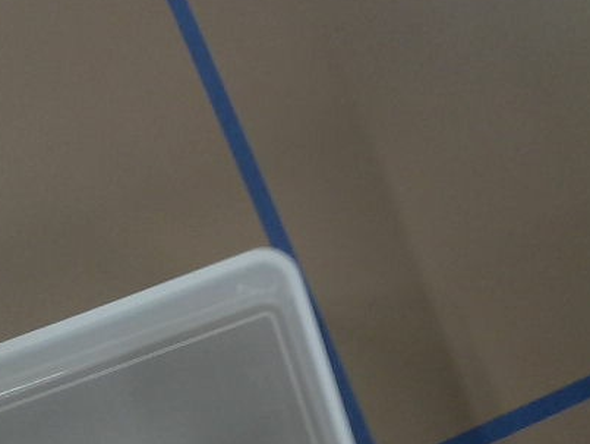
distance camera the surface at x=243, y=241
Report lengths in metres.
0.364 m or so.
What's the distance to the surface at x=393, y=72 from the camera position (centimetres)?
Roughly 38.1 cm.
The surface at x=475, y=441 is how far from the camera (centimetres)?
Roughly 34.3 cm.
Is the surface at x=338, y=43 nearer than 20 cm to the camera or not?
No
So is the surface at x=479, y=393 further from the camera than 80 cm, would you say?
No
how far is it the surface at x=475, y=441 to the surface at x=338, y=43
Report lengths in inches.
approx 8.9 in
